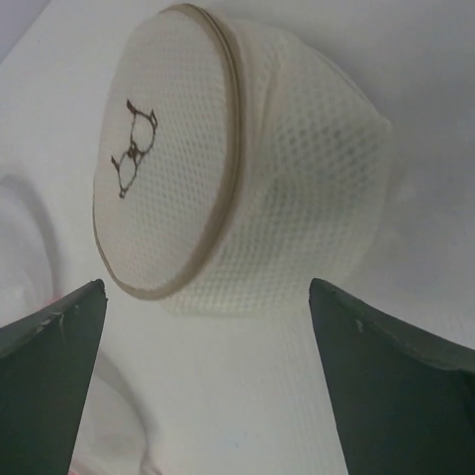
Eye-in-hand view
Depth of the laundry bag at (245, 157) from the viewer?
The laundry bag at (245, 157) sits about 171mm away.
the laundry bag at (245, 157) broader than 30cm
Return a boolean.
False
